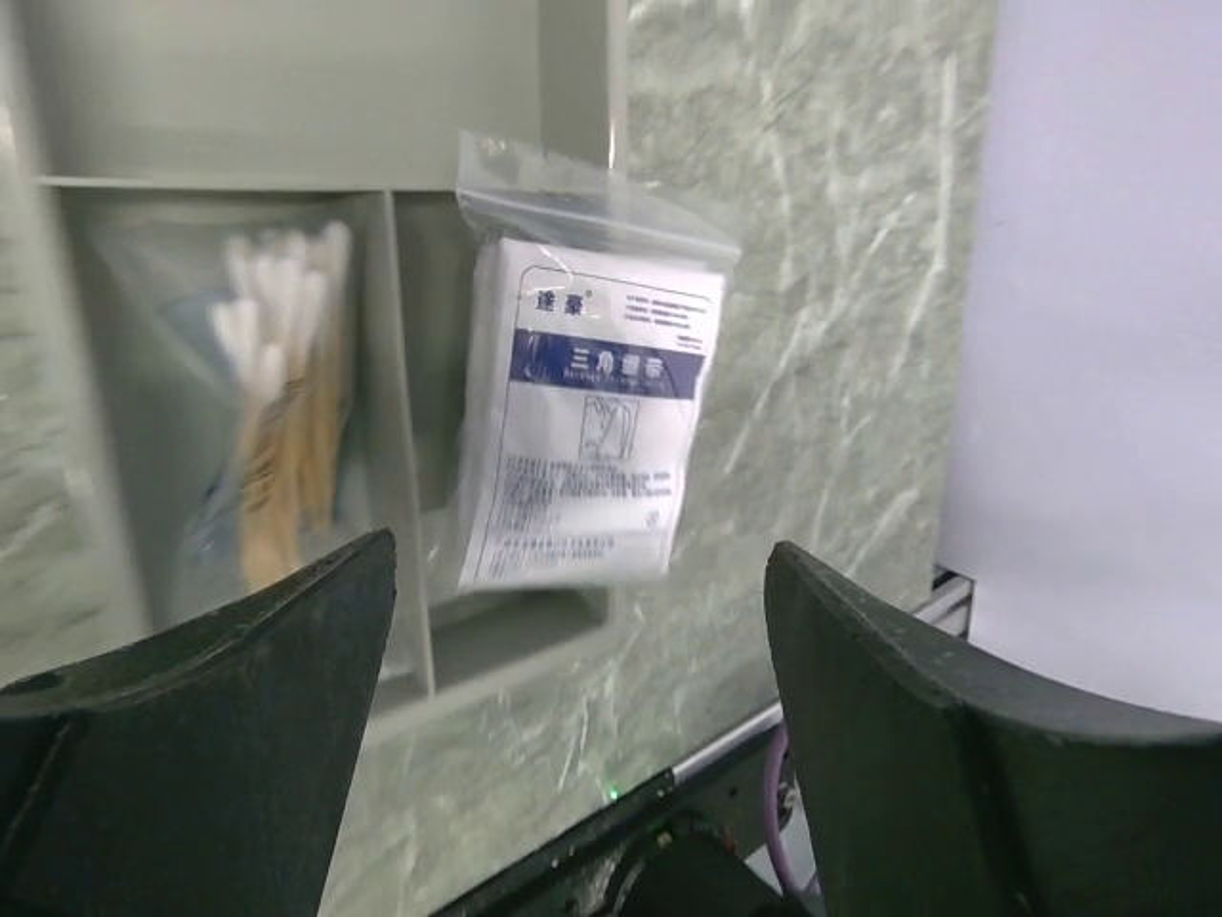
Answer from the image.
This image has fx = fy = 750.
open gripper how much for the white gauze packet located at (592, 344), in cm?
Around 7 centimeters
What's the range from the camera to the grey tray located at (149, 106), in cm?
Around 17 centimeters
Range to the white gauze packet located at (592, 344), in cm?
Around 19 centimeters
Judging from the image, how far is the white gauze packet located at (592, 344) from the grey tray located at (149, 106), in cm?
Around 12 centimeters
